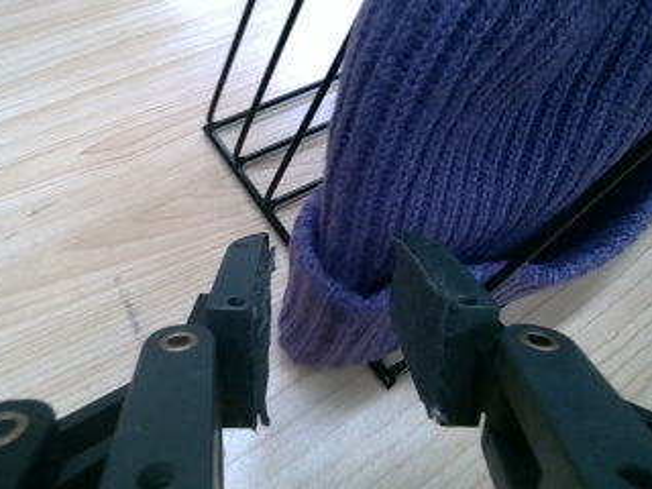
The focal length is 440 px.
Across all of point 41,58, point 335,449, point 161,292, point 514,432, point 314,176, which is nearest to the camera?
point 514,432

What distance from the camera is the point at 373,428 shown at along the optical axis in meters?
0.162

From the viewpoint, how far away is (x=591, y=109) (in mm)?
123

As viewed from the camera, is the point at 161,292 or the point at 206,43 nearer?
the point at 161,292

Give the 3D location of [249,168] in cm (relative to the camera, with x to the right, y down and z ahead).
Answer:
(-3.9, -3.9, 22.2)

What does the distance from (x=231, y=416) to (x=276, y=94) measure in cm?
20.9

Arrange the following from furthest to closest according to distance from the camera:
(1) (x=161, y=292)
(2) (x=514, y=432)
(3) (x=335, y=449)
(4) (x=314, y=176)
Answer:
(4) (x=314, y=176), (1) (x=161, y=292), (3) (x=335, y=449), (2) (x=514, y=432)

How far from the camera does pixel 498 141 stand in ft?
0.408

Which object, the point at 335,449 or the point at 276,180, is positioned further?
the point at 276,180

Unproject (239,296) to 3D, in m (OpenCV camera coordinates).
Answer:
(-0.016, 0.009, 0.079)

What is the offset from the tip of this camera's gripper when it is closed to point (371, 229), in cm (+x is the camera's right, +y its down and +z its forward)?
(1.3, -1.1, 1.4)

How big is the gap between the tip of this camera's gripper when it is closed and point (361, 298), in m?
0.025

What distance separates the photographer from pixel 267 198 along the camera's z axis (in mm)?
205

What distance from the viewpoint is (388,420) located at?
0.538 ft

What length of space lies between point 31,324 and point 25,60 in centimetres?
18.0

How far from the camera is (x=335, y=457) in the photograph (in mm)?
155

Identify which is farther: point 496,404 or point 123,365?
point 123,365

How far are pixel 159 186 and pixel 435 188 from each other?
5.54 inches

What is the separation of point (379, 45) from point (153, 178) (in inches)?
5.82

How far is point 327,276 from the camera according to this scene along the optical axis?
0.435 feet

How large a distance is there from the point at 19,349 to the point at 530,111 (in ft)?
0.640

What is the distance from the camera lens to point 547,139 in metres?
0.127

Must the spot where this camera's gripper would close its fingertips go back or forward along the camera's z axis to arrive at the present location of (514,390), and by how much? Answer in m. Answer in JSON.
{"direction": "back", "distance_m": 0.048}

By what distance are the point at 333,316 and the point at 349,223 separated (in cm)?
3.0

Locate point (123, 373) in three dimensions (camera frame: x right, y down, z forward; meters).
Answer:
(-0.078, 0.050, 0.162)

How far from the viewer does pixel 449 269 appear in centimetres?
8.4

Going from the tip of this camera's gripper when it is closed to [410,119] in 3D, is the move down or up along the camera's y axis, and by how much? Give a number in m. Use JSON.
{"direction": "up", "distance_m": 0.037}
